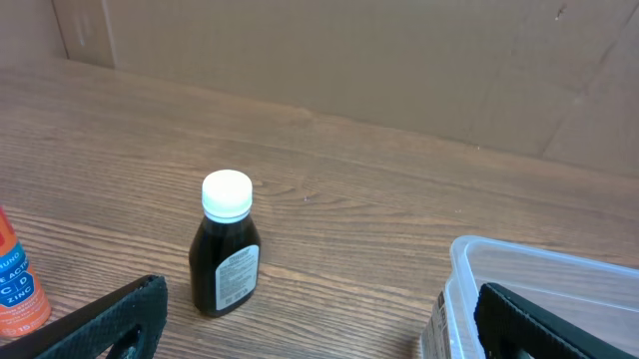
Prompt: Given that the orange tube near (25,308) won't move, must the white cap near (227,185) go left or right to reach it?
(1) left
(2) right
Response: 1

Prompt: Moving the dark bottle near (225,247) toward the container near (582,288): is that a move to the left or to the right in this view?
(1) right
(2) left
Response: 1

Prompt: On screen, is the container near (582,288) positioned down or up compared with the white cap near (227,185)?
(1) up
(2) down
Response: 2

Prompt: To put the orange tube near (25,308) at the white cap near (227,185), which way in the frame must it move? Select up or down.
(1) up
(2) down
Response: 1

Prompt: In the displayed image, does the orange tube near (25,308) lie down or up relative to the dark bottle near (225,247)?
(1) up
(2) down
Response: 2

